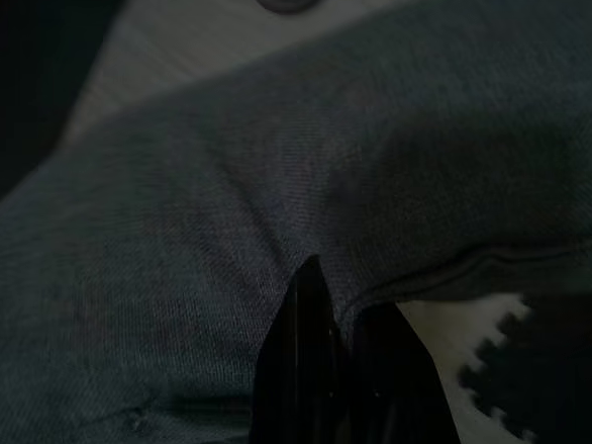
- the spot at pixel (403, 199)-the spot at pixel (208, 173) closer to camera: the spot at pixel (403, 199)
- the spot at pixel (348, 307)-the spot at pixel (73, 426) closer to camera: the spot at pixel (348, 307)
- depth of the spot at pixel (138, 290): 0.111 m
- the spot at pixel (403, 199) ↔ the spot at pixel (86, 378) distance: 0.093 m
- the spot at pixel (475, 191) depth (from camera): 0.094 m
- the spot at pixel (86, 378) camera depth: 0.107 m
